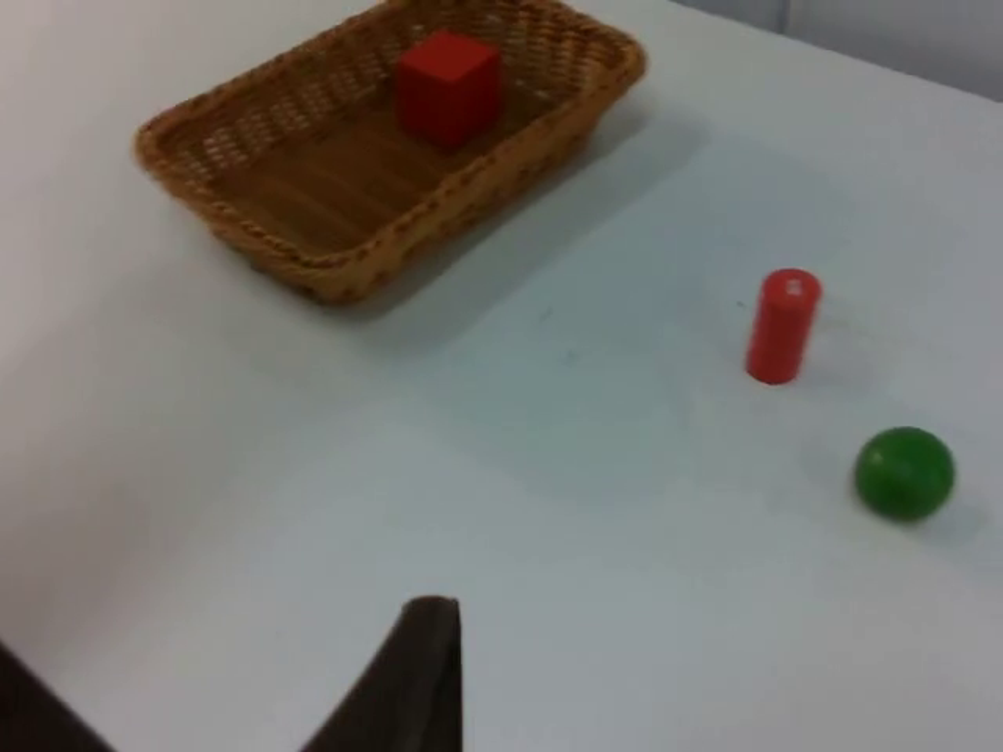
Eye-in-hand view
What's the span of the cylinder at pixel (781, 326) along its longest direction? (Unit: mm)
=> 64 mm
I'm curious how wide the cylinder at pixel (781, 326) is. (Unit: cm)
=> 2.7 cm
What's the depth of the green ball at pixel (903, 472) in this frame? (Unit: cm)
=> 42.7 cm
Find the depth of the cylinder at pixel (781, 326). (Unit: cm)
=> 47.4 cm
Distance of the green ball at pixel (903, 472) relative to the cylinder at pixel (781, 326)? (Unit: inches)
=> 3.6 in
